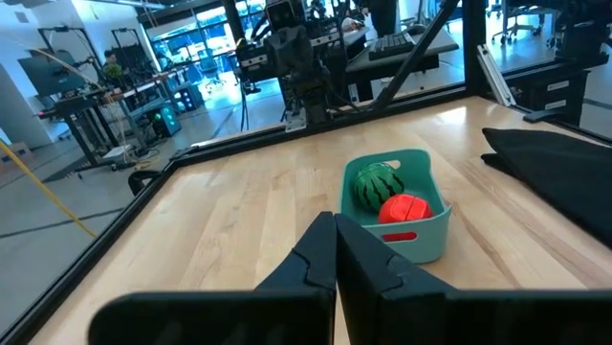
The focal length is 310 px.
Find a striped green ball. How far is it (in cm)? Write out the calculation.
Pixel: (379, 183)
Endpoints: (357, 200), (394, 170)
Apparent span = sqrt((394 - 357)**2 + (200 - 170)**2) = 48 px
Physical span ~ 5.6 cm
Distance = focal length * physical span / apparent span = 310 * 5.6 / 48 = 36.2 cm
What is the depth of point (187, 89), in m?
4.588
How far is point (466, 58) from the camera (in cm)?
68.0
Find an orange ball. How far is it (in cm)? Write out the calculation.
Pixel: (404, 207)
Endpoints: (379, 210), (429, 204)
Apparent span = sqrt((429 - 379)**2 + (210 - 204)**2) = 50 px
Physical span ~ 4.7 cm
Distance = focal length * physical span / apparent span = 310 * 4.7 / 50 = 29.1 cm
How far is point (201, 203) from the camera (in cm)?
54.4
